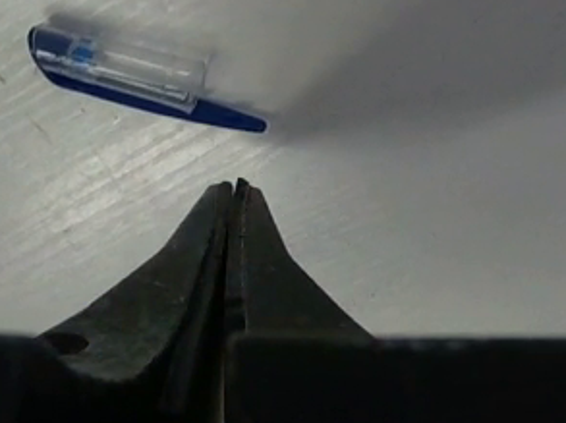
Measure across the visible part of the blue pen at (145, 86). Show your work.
Physical size ≈ 1.4 cm
Endpoints: (139, 110), (156, 48)
Size in the image = √((156 − 139)² + (110 − 48)²) = 64 px
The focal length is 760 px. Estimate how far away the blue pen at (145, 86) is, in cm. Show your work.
Distance from the camera = focal length × physical size ÷ size in the image = 760 × 1.4 ÷ 64 = 16.6 cm
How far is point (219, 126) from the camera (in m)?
0.164
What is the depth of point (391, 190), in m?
0.167
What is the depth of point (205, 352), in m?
0.072
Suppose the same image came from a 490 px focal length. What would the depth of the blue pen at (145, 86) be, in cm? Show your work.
Distance from the camera = focal length × physical size ÷ size in the image = 490 × 1.4 ÷ 64 = 10.7 cm
